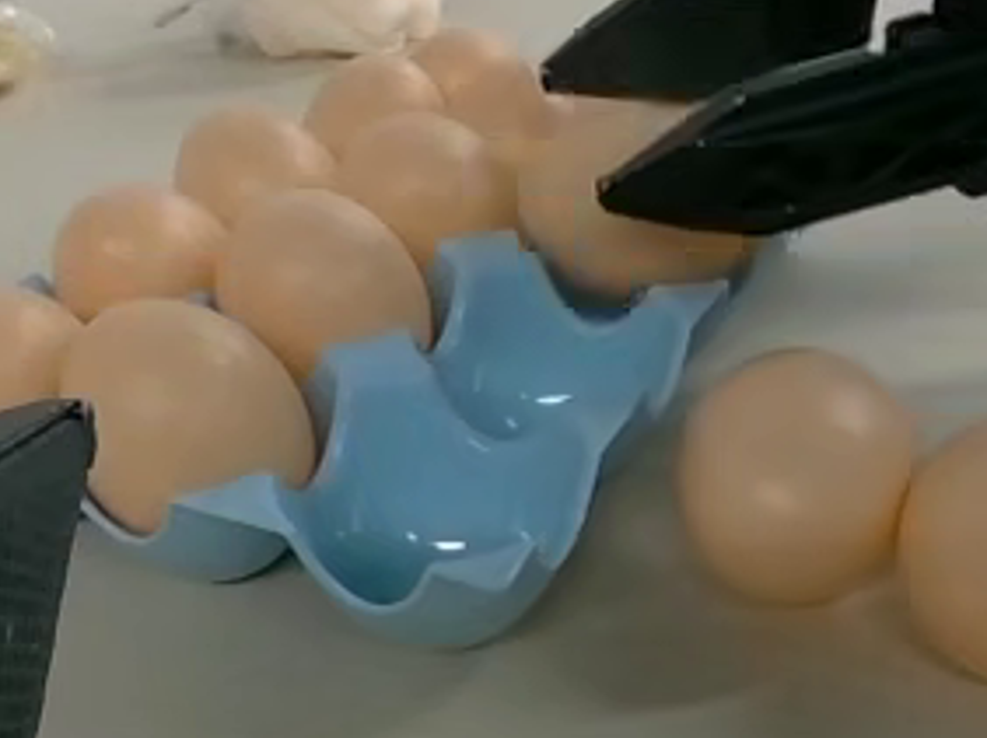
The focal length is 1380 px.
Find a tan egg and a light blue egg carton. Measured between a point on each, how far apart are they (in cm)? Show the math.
Tan egg: at (799, 442), depth ≈ 21.8 cm
Light blue egg carton: at (435, 522), depth ≈ 22.8 cm
Gap in the image plane ≈ 5.9 cm
Depth gap = 22.8 − 21.8 = 1.0 cm
Distance = √(gap in the image plane² + depth gap²) = √(5.9² + 1.0²) = 6.0 cm
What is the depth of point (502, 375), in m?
0.27
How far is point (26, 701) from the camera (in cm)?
8.9
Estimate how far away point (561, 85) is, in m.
0.32
